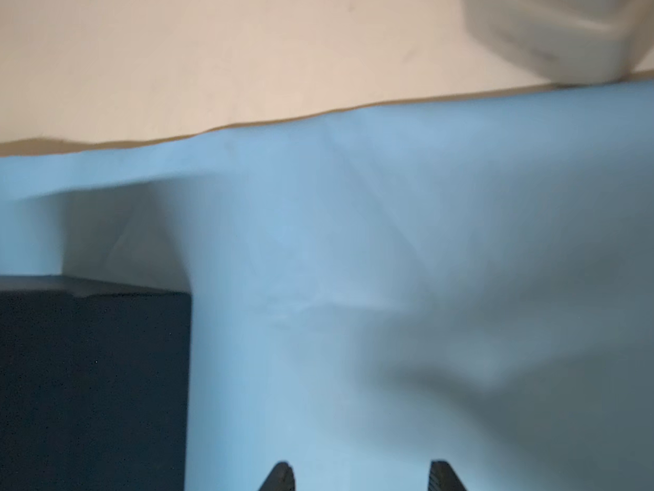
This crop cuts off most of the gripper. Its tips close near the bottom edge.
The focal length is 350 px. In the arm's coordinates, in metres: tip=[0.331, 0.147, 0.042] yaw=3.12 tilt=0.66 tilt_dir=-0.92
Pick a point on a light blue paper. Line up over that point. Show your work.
Light blue paper: at (540, 290)
Going straight down, the gripper lands at: (396, 437)
Error right in the picture: about 0.046 m
Error up in the picture: about 0.048 m
Picture right, in the arm's axes = (cos(yaw), sin(yaw)) = (cos(3.12), sin(3.12)) = (-1.000, 0.022)
Picture up, in the arm's axes = (-sin(yaw), cos(yaw)) = (-0.022, -1.000)
Move = error right * picture right + error up * picture up = 0.046 * (-1.000, 0.022) + 0.048 * (-0.022, -1.000) = (-0.047, -0.047) m
New position = tip + move = (0.331, 0.147) + (-0.047, -0.047) = (0.284, 0.100) m
Distance to move = sqrt((-0.047)^2 + (-0.047)^2) = 0.066 m
Lined up before moving (within 0.02 m)? 0.066 >= 0.02, so no
